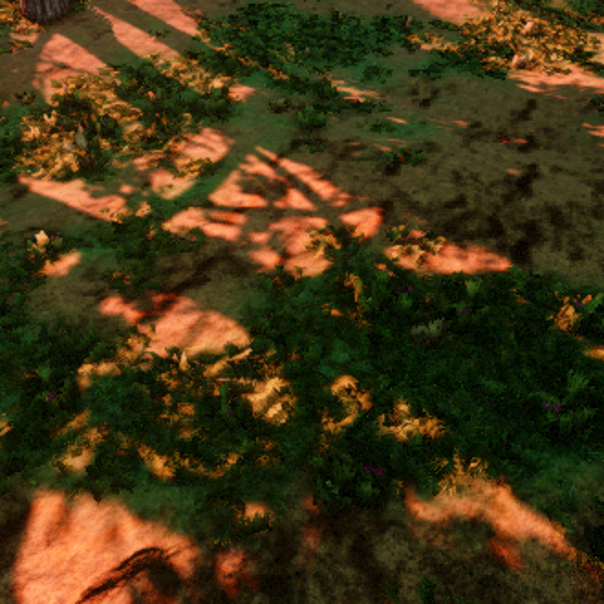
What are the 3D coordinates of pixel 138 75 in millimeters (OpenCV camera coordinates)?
(-3908, -5320, 13497)

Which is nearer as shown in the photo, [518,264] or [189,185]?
[518,264]

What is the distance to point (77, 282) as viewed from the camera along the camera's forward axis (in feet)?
26.4

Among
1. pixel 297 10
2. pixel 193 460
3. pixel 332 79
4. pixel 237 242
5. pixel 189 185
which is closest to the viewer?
pixel 193 460

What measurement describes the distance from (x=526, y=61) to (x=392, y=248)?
10.2m

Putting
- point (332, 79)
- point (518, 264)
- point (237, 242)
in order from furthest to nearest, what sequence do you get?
1. point (332, 79)
2. point (237, 242)
3. point (518, 264)

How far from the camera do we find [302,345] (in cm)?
691

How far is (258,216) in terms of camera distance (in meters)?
9.28

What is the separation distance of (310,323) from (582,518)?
3.41 metres

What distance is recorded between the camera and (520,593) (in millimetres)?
4778

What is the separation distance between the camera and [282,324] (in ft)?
23.3

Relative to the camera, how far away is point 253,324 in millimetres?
7109

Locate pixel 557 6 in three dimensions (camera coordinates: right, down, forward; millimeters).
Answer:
(7981, -9384, 19520)

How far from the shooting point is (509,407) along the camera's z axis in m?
6.02

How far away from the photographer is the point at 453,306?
23.3ft

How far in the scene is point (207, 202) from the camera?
9760 mm

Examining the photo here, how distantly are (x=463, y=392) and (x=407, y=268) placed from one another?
230 centimetres

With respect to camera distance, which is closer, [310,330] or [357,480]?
[357,480]

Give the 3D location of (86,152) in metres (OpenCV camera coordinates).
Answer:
(-4.11, -2.82, 10.76)

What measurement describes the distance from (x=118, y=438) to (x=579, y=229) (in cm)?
701

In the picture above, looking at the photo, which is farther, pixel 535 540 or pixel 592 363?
pixel 592 363

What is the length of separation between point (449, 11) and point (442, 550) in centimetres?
1798

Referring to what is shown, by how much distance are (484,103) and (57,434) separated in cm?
1191
